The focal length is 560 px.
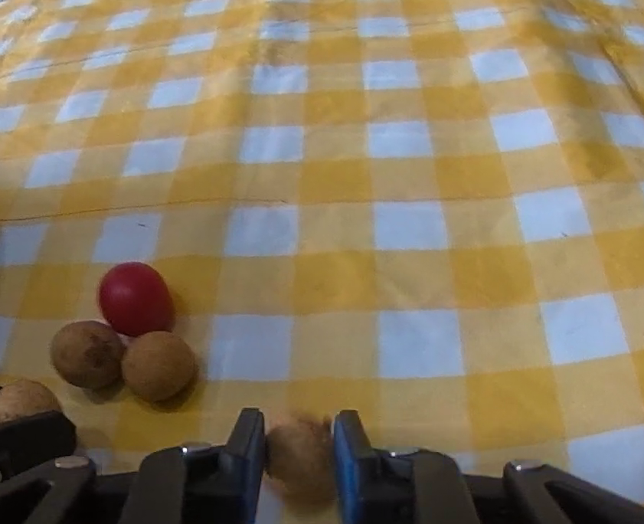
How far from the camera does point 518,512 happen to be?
8.2cm

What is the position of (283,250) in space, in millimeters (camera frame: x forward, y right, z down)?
(239, -16, -5)

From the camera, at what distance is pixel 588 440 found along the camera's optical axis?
0.562ft

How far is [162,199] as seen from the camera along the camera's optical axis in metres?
0.27

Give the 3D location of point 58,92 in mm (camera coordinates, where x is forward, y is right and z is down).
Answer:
(341, -173, -114)

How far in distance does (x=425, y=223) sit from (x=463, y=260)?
0.03 metres

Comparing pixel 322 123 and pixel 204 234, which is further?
pixel 322 123

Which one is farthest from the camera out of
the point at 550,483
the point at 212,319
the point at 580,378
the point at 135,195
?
the point at 135,195

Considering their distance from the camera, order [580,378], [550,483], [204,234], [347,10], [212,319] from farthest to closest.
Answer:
[347,10]
[204,234]
[212,319]
[580,378]
[550,483]

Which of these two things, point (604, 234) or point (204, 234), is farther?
point (204, 234)

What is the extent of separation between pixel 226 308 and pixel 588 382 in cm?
14.0

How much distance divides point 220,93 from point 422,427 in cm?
21.8

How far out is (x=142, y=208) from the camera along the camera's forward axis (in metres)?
0.26

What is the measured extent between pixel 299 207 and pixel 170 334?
85 millimetres

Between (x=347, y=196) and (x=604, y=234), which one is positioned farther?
(x=347, y=196)

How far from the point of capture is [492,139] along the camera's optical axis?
26.9cm

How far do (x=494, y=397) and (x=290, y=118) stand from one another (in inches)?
6.98

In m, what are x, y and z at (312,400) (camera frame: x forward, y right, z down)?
(0.197, -0.003, 0.048)

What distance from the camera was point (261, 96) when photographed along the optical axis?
308 millimetres

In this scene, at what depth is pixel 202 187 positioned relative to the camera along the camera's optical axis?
267mm

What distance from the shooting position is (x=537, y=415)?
0.18 metres

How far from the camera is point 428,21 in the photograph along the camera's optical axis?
1.133 ft

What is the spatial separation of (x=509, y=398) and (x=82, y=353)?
0.15 meters
